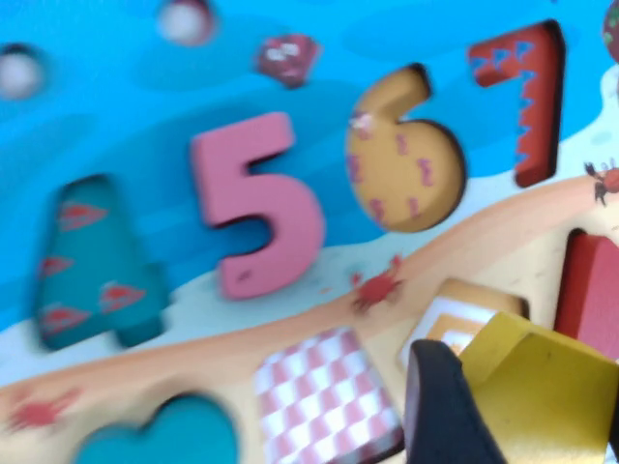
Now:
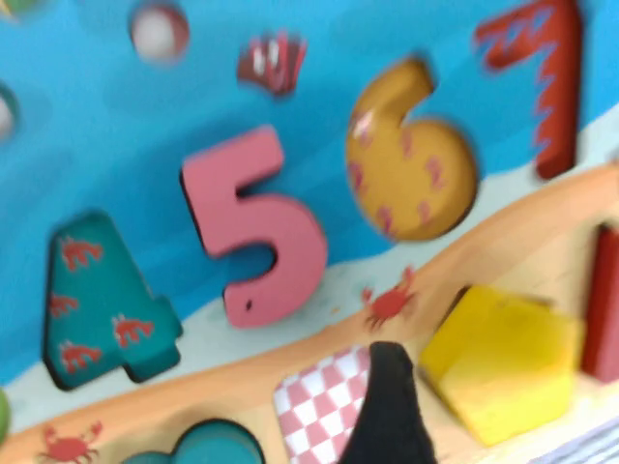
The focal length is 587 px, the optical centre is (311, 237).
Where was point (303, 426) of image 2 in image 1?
[282, 407]
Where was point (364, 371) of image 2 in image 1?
[346, 355]
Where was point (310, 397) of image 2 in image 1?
[293, 377]
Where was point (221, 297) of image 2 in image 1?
[215, 268]
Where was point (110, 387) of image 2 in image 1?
[93, 351]
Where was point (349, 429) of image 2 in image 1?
[326, 414]
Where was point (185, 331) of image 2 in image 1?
[173, 301]
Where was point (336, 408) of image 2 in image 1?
[316, 390]
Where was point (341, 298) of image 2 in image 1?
[331, 280]
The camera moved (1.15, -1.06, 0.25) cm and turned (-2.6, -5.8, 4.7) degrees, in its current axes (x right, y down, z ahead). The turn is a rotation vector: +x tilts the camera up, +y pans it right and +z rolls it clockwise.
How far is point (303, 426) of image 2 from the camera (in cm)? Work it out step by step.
Same point in image 1: (282, 407)
Lens distortion: small
With the camera's turn undone = (282, 407) rotated by (2.6, 5.8, -4.7) degrees = (354, 378)
Disparity in x = 354 - 303 = 51 px
Pixels from centre = 354 - 311 = 43 px
Depth = (focal length * move right - pixels from centre * move ahead) / disparity = (587 * 1.15 - 43 * 0.25) / 51 = (675.05 - 10.75) / 51 = 664.3 / 51 = 13.0 cm
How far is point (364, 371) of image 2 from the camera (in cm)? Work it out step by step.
Same point in image 1: (346, 355)
Lens distortion: small
With the camera's turn undone = (346, 355) rotated by (2.6, 5.8, -4.7) degrees = (414, 323)
Disparity in x = 414 - 364 = 50 px
Pixels from centre = 414 - 311 = 103 px
Depth = (focal length * move right - pixels from centre * move ahead) / disparity = (587 * 1.15 - 103 * 0.25) / 50 = (675.05 - 25.75) / 50 = 649.3 / 50 = 13.0 cm
